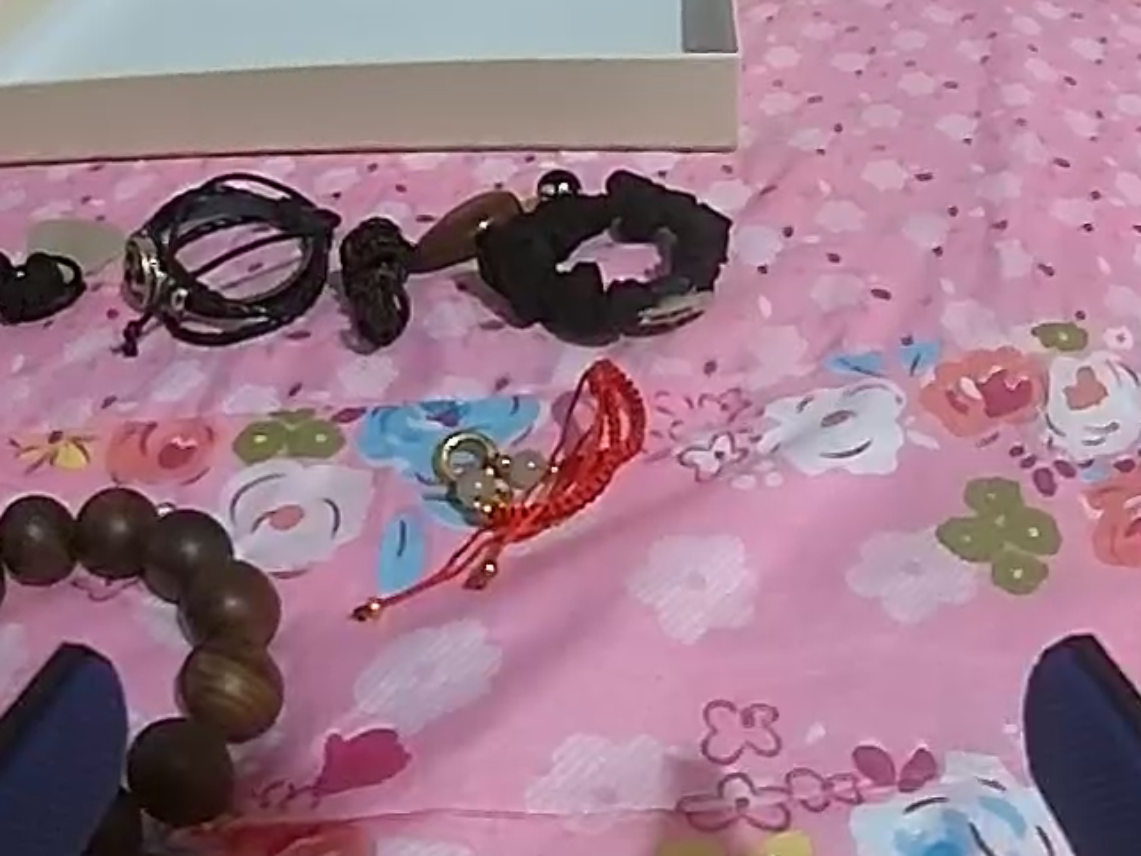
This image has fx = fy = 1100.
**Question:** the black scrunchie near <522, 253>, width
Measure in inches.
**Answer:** 2.4 inches

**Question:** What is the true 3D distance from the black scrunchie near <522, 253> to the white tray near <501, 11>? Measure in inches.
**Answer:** 8.1 inches

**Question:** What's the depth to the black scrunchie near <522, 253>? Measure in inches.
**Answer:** 11.2 inches

